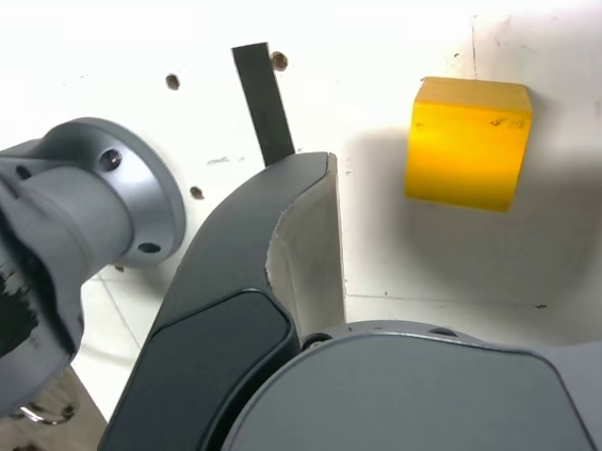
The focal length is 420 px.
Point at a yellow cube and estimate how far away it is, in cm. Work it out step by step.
Location: (471, 125)
Edge pixels: (410, 134), (524, 150)
Span in the image = √((524 − 410)² + (150 − 134)²) = 115 px
Real span ≈ 4.0 cm
Distance from the camera = focal length × real span ÷ span in the image = 420 × 4.0 ÷ 115 = 14.6 cm
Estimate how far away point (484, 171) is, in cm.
15.1
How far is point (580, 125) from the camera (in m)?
0.171
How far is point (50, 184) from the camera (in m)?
0.220
